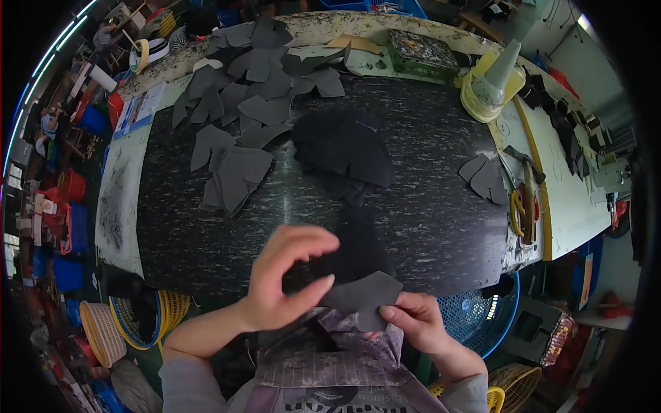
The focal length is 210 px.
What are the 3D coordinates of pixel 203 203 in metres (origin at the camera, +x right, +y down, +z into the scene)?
(-0.204, -0.014, 0.314)

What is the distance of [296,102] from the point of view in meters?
0.329

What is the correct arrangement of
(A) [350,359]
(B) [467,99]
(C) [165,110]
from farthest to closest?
1. (C) [165,110]
2. (B) [467,99]
3. (A) [350,359]

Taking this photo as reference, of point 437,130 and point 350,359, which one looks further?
point 437,130

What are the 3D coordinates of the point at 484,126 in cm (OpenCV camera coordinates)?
(32.6, -17.6, 31.5)

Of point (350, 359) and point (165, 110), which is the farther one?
point (165, 110)

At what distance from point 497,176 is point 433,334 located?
0.309m

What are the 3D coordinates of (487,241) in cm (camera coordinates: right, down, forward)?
(28.6, 5.1, 29.0)

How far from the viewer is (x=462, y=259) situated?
288 millimetres

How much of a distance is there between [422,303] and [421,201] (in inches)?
6.24

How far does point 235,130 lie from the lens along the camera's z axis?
0.328 m

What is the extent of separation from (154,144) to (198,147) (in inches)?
5.82

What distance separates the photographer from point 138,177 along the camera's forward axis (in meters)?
0.327

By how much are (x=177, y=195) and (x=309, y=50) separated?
0.411 m

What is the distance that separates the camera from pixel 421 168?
0.309m

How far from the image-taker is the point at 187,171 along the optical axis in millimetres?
325

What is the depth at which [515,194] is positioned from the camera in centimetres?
30.4

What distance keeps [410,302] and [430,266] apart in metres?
0.108

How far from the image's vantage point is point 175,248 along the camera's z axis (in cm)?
31.1

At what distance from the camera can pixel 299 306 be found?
18.1cm

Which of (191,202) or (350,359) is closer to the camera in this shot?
(350,359)

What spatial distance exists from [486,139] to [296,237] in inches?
15.88

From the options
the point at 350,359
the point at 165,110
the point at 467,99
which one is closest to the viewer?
the point at 350,359
